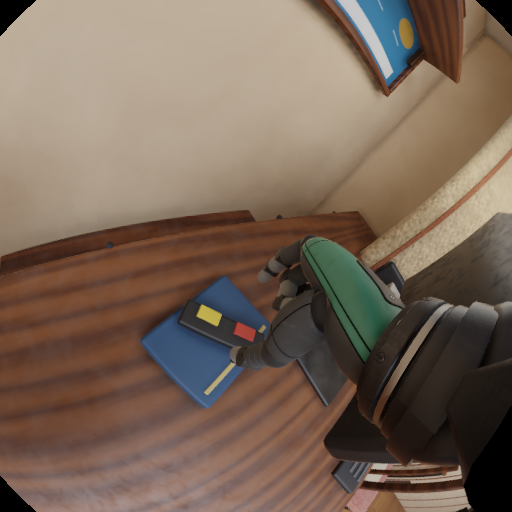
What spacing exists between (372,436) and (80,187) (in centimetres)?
75.8

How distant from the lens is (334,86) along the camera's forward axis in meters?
0.52

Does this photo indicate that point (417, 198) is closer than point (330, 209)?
Yes

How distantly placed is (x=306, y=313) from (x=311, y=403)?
0.43 meters

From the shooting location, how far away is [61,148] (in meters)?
0.27

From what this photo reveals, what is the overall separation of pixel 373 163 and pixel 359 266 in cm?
143.3

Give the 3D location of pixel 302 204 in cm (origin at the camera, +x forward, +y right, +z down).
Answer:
(138.0, 32.9, -36.4)

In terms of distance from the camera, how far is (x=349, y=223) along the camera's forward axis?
1.04m

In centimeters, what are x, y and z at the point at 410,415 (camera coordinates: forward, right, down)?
(3.1, 4.1, 4.3)

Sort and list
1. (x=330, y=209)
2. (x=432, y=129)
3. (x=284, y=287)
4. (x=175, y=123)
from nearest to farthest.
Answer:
(x=284, y=287) → (x=175, y=123) → (x=432, y=129) → (x=330, y=209)

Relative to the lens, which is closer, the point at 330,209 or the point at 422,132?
the point at 422,132

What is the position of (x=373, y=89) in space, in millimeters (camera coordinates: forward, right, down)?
(574, 519, -736)

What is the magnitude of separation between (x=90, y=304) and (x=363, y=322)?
0.39 metres

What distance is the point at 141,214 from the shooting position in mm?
650

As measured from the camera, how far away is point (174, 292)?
36.7 cm

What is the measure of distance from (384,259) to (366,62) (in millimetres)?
813

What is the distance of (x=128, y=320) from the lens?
292 millimetres

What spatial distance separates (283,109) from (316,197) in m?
0.92

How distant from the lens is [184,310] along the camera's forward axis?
315 millimetres

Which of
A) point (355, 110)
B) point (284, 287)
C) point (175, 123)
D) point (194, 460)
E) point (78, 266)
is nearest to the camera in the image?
point (284, 287)

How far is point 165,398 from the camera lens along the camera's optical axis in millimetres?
252

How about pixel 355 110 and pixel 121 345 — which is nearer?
pixel 121 345

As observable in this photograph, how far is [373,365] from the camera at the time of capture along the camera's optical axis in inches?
2.10
